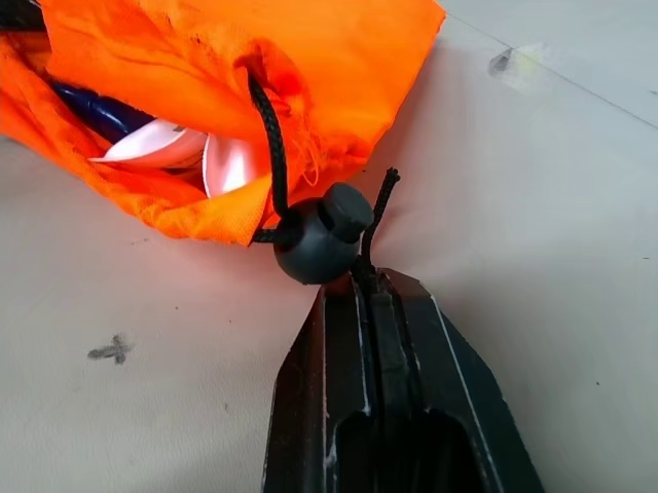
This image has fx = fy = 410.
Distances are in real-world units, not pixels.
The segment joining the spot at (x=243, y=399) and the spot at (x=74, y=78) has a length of 9.5 centimetres.
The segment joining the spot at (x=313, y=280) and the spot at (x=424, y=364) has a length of 2.9 centimetres.
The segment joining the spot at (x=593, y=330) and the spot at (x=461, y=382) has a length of 5.6 centimetres.
